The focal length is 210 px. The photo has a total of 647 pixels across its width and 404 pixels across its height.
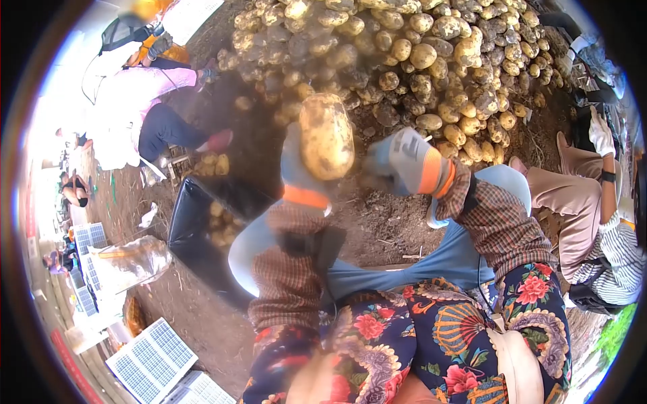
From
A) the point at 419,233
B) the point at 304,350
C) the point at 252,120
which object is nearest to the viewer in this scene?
the point at 304,350

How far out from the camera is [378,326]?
0.259m

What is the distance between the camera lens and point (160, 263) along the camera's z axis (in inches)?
36.82

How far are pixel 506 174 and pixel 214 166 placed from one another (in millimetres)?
1030

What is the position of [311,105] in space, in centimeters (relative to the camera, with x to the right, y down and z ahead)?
(-3.2, -14.2, 26.3)

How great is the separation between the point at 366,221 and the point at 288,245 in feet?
1.641

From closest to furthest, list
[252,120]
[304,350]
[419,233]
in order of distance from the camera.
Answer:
[304,350], [419,233], [252,120]

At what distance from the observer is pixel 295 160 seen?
293 mm

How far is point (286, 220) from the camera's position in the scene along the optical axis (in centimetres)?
30.9

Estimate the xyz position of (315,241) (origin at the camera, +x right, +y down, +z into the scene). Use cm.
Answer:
(-3.2, 5.6, 32.7)

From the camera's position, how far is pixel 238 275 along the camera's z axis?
37.9 cm

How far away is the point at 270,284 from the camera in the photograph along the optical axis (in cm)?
29.6

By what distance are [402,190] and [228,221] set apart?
754mm

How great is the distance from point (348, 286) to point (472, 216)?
0.975 feet

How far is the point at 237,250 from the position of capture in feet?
1.229

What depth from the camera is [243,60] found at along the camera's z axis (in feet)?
2.276

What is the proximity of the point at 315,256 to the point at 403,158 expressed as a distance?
202 mm

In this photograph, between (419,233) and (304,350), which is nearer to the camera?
(304,350)

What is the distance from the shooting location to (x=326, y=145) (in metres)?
0.276

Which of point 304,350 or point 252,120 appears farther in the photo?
point 252,120

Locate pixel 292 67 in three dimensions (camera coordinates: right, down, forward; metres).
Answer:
(-0.159, -0.522, 0.637)

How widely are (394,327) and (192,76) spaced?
1.139m
